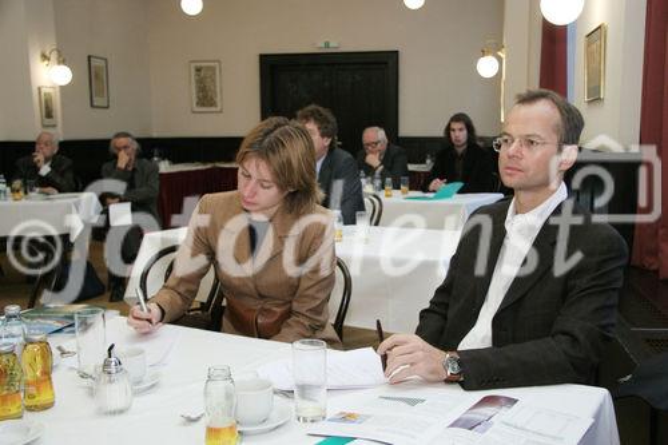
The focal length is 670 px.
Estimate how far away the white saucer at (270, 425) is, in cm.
133.8
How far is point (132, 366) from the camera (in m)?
1.534
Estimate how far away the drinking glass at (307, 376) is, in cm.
138.5
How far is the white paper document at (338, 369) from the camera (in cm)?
159.3
